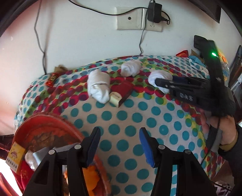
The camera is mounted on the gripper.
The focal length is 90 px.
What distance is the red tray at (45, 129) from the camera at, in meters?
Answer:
Approximately 0.178 meters.
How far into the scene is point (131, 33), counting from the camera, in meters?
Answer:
The camera is 0.240 meters from point (131, 33).
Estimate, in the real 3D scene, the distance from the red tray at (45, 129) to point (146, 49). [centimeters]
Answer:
The distance is about 42.8 centimeters.
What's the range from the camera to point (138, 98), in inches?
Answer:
The depth is 8.8 inches.
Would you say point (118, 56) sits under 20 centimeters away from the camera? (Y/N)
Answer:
N.
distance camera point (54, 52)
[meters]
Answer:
It's about 0.215 meters away.
